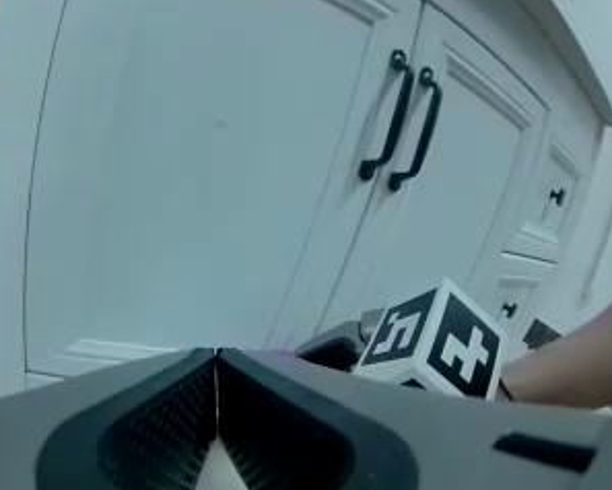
Does the surface at <246, 40> or the surface at <58, 95> sit farther from the camera?
The surface at <246, 40>.

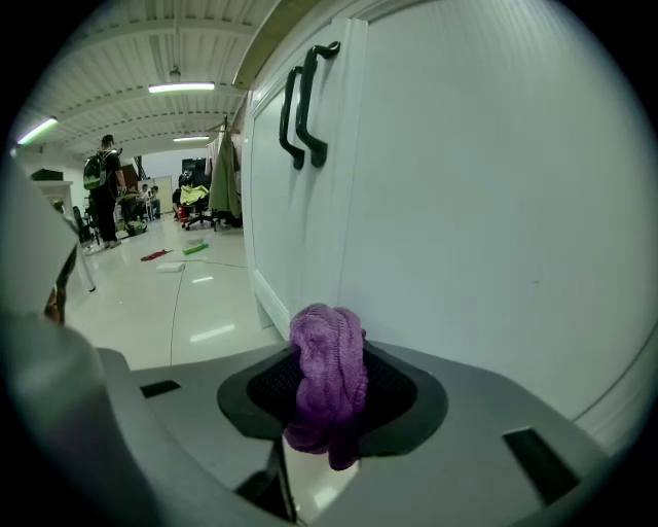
Does the surface at <238, 162> or the surface at <304, 390> sit farther from the camera?
The surface at <238, 162>.

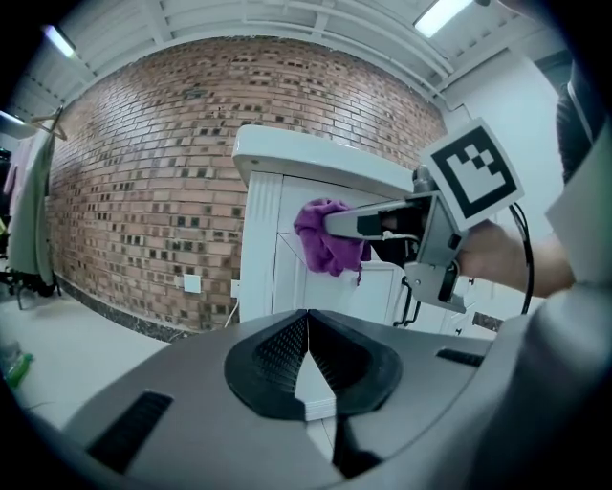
Does the surface at <277, 132> or the surface at <201, 327> sit farther from the camera?
The surface at <201, 327>.

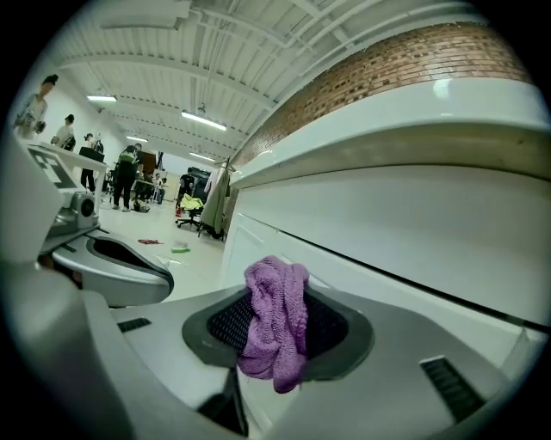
Does the surface at <223, 125> or the surface at <256, 340> sit farther from the camera?
The surface at <223, 125>.

